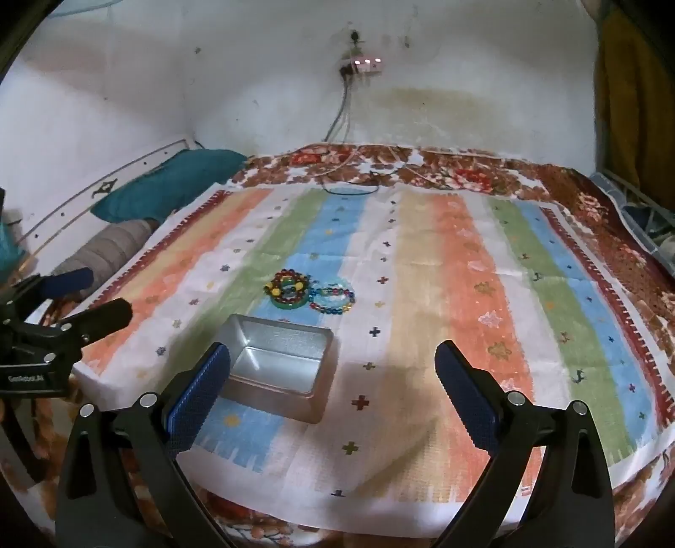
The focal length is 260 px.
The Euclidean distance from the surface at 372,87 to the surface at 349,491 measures forty-seven inches.
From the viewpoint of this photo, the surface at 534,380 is ten inches away.
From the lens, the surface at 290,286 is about eighteen inches away.
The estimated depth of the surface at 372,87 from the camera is thirty-three inches.
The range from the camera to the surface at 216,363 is four inches.
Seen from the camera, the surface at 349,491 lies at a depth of seven inches.
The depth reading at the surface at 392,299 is sixteen inches.
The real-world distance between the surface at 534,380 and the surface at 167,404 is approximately fifteen inches.
